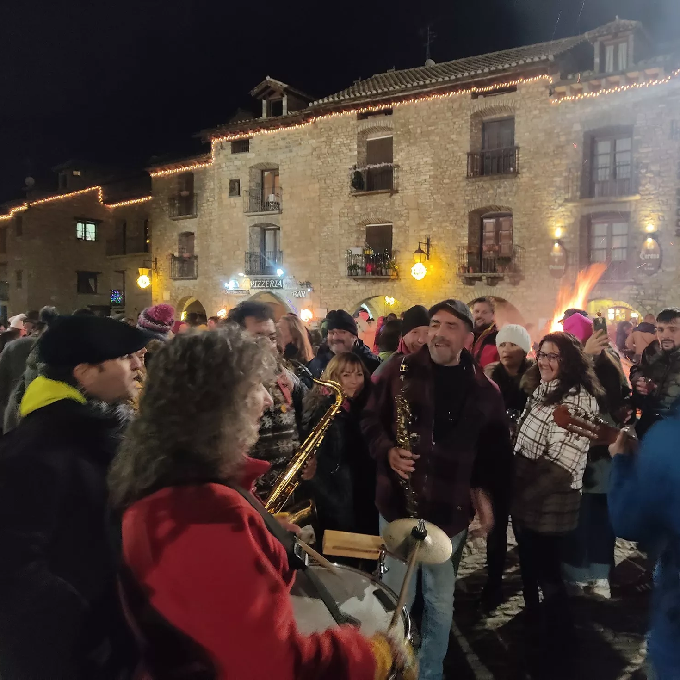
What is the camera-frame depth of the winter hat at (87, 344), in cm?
172.0
